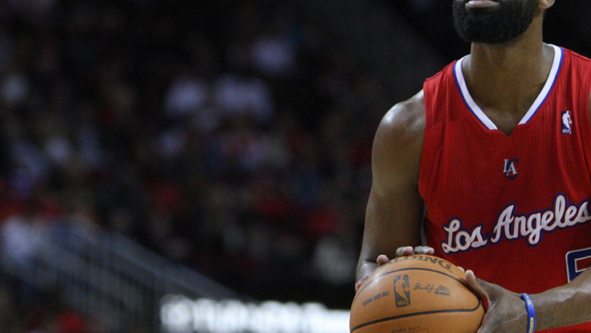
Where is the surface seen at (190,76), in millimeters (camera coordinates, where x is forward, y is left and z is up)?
(34288, 1554, 1340)

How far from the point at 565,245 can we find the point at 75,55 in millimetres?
25811

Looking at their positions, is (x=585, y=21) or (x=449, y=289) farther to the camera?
(x=585, y=21)

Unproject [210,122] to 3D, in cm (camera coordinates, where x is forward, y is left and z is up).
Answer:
(3267, 120, 62)

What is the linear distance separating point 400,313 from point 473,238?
105cm

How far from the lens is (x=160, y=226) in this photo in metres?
27.3

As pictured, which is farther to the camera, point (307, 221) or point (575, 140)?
point (307, 221)

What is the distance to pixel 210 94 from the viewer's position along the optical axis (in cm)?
3395

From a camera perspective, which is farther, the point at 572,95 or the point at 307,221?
the point at 307,221

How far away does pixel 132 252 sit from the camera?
86.7 feet

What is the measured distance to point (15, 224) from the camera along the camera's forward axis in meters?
25.7

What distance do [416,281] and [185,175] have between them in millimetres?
22476

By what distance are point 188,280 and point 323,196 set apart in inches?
169

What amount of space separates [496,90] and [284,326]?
18.3 metres

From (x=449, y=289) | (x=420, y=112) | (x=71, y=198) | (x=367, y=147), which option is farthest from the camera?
(x=367, y=147)

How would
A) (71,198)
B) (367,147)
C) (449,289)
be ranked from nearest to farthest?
(449,289), (71,198), (367,147)

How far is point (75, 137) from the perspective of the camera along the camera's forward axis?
3009 centimetres

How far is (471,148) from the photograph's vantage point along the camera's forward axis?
8.01 metres

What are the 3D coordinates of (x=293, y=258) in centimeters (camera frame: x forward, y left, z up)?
(2713, 2, -108)

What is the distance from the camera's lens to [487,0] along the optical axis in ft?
25.2

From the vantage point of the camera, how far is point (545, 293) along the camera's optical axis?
22.8 ft

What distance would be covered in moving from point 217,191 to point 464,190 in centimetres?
2070

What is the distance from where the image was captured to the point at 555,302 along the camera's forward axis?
22.6 ft
